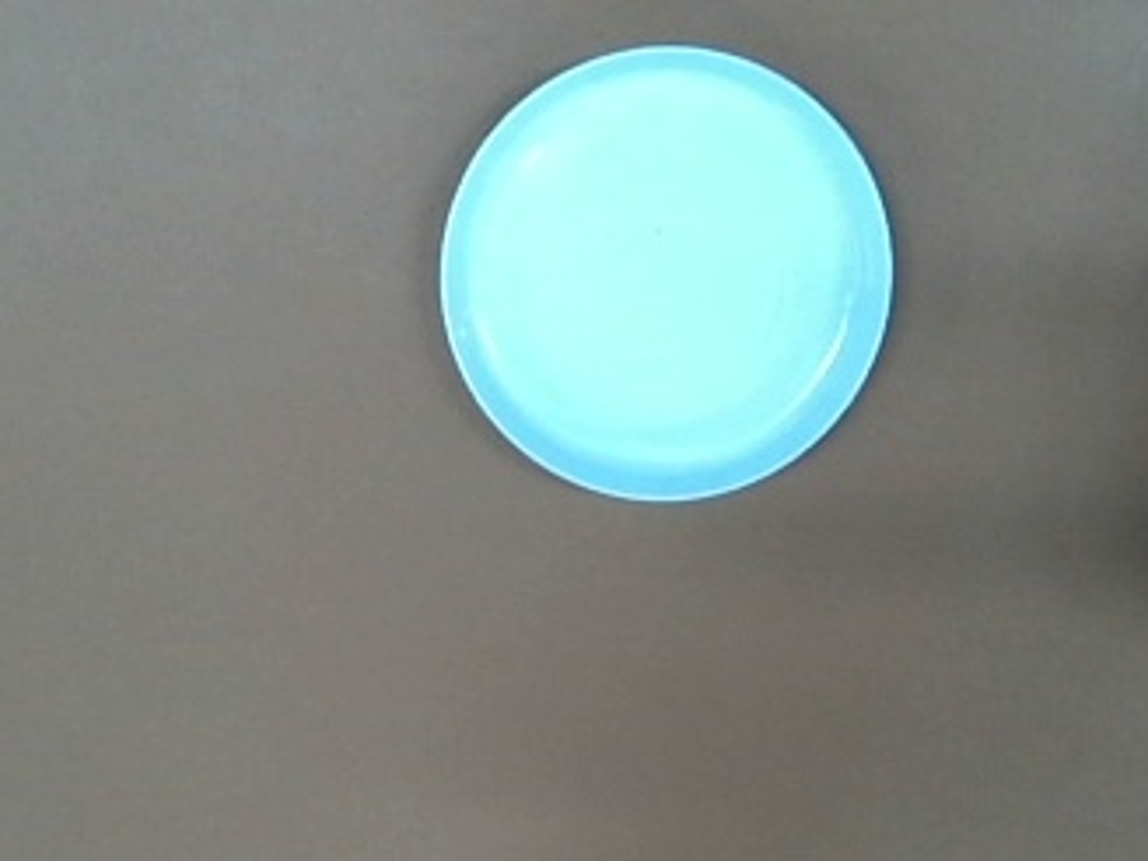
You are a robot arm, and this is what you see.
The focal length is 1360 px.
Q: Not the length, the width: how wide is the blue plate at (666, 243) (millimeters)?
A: Around 184mm across.
